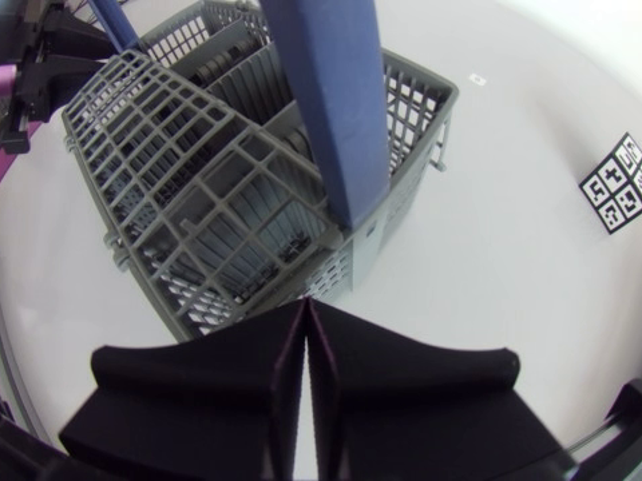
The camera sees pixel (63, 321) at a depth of 22.0 cm.
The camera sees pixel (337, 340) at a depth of 6.4 cm.
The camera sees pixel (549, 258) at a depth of 19.5 cm.
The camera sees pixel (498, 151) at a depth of 23.3 cm.
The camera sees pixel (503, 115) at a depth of 24.7 cm.
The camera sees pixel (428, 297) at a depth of 19.9 cm.
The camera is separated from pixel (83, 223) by 25.7 cm.
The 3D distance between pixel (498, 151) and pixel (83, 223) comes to 42.3 cm.
